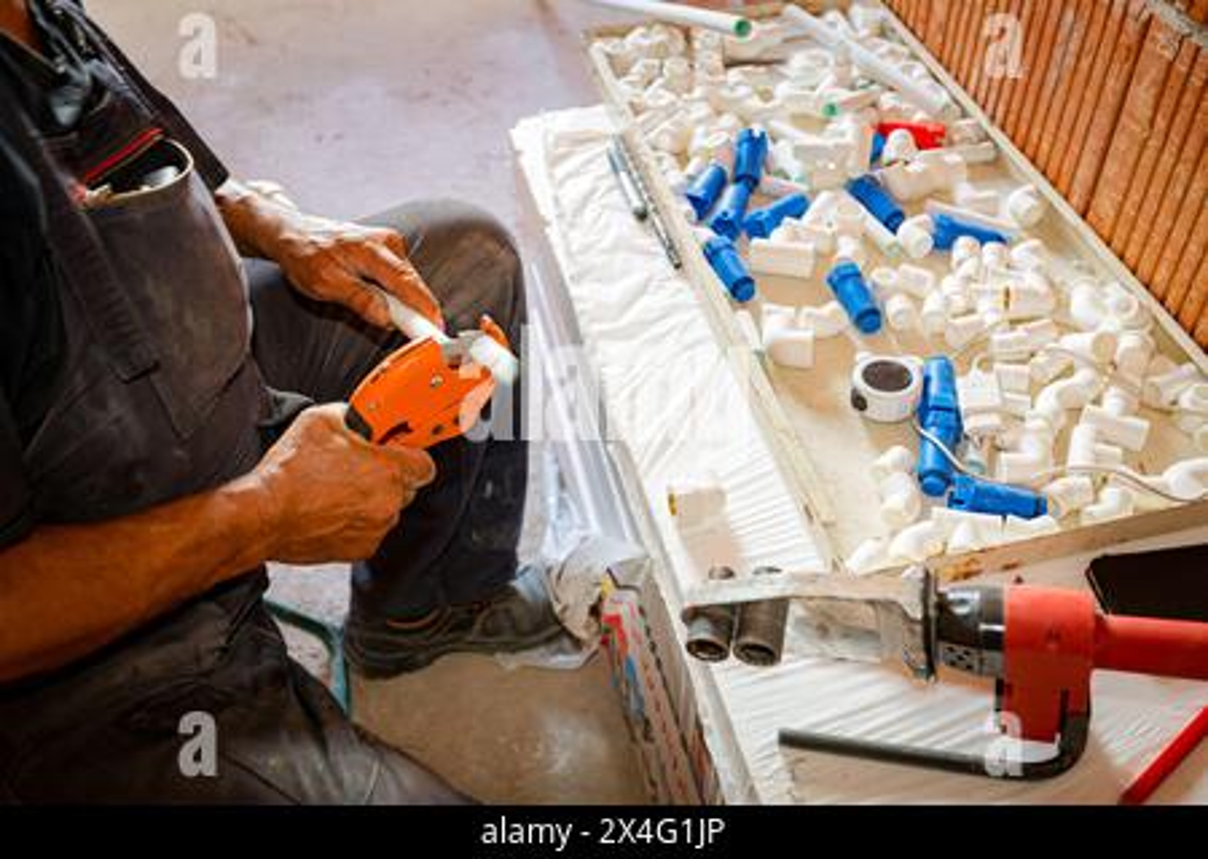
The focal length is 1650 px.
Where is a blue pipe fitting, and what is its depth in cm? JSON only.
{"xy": [938, 425], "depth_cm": 162.9}
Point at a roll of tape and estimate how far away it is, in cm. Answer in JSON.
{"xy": [887, 387], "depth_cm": 165.4}
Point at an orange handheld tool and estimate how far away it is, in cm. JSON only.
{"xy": [430, 385], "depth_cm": 150.4}
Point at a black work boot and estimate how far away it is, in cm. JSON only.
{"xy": [455, 629], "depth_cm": 189.5}
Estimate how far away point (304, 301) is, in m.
1.74
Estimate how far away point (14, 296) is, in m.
1.35
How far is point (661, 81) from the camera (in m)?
2.07
